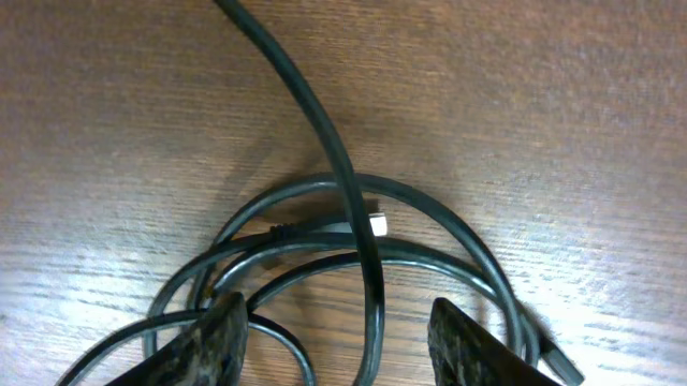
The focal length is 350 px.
Quick one: depth of point [192, 277] (m)?
0.156
Give the depth of point [227, 114] relative to the camera. Report lengths in m.
0.136
Distance of point [491, 228] from the lens (m)?
0.141
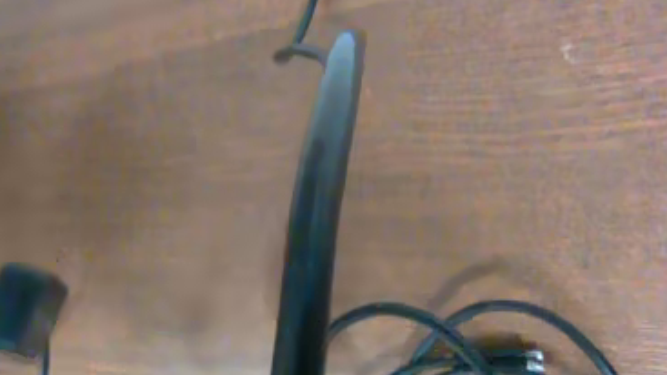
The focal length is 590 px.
Quick one: depth of point [624, 93] (m)?
0.311
Give the depth of point [135, 324] relative to the camera. Report lengths in m.
0.442
Distance of point [555, 239] from the lens (m)?
0.316
